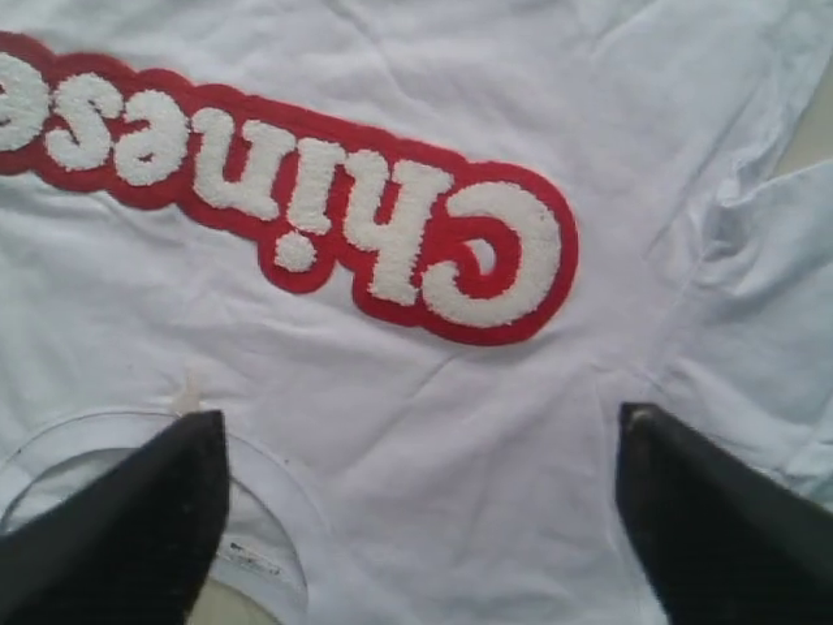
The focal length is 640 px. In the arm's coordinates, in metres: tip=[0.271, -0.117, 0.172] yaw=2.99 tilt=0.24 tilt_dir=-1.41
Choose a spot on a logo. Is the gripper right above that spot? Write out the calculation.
Logo: at (300, 195)
Going straight down, the gripper lands at: (446, 301)
Error right in the image ≈ -0.071 m
Error up in the image ≈ 0.049 m
Image right, in the arm's axes = (cos(yaw), sin(yaw)) = (cos(2.99), sin(2.99)) = (-0.989, 0.151)
Image up, in the arm's axes = (-sin(yaw), cos(yaw)) = (-0.151, -0.989)
Move = error right · image right + error up · image up = -0.071 · (-0.989, 0.151) + 0.049 · (-0.151, -0.989) = (0.063, -0.059) m
Target = tip + move = (0.271, -0.117) + (0.063, -0.059) = (0.334, -0.176) m
Distance to move = √(0.063² + (-0.059)²) = 0.086 m
Lined up (within 0.02 m)? 0.086 ≥ 0.02, so no
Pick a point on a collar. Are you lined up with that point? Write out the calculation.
Collar: at (280, 508)
Going straight down, the gripper lands at: (446, 301)
Error right in the image ≈ -0.083 m
Error up in the image ≈ -0.108 m
Image right, in the arm's axes = (cos(yaw), sin(yaw)) = (cos(2.99), sin(2.99)) = (-0.989, 0.151)
Image up, in the arm's axes = (-sin(yaw), cos(yaw)) = (-0.151, -0.989)
Move = error right · image right + error up · image up = -0.083 · (-0.989, 0.151) + (-0.108) · (-0.151, -0.989) = (0.098, 0.094) m
Target = tip + move = (0.271, -0.117) + (0.098, 0.094) = (0.369, -0.023) m
Distance to move = √(0.098² + 0.094²) = 0.136 m
Lined up (within 0.02 m)? 0.136 ≥ 0.02, so no
